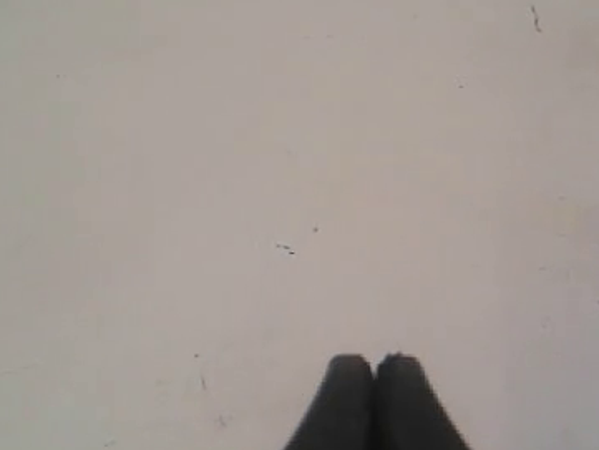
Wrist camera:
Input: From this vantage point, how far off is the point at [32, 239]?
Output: 32.7 centimeters
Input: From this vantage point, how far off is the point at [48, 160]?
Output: 36.1 centimeters
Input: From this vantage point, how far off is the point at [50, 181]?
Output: 35.1 centimeters
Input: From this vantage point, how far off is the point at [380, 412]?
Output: 9.7 centimeters
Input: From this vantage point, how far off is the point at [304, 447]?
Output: 9.1 centimeters
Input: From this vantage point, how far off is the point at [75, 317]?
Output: 29.9 centimeters
